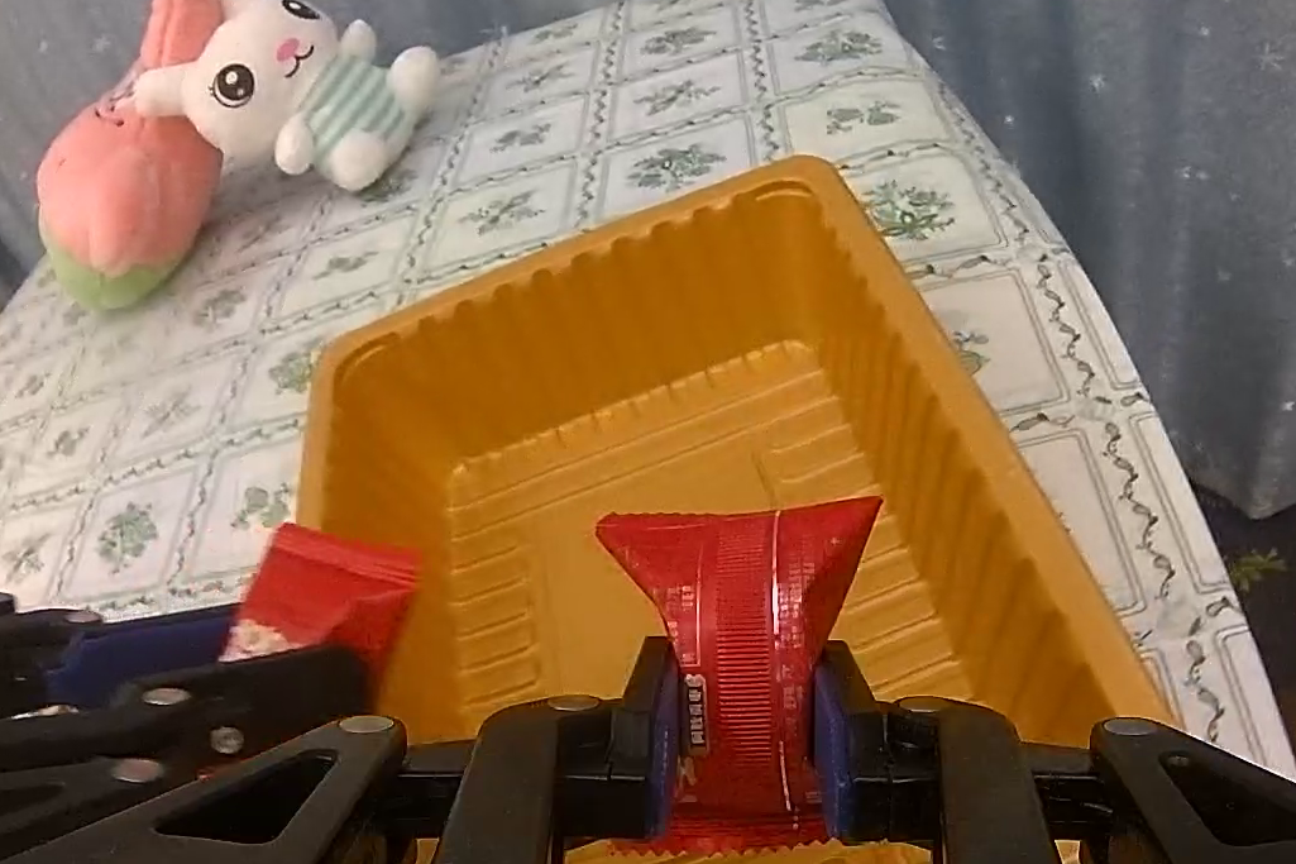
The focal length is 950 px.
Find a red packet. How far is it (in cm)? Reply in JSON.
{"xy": [749, 591], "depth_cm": 13.2}
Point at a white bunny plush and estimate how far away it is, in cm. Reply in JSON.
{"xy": [292, 89], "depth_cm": 52.5}
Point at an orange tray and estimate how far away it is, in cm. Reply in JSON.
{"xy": [735, 345], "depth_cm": 37.6}
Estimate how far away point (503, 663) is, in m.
0.310
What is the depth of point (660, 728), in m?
0.104
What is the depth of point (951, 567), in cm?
26.3
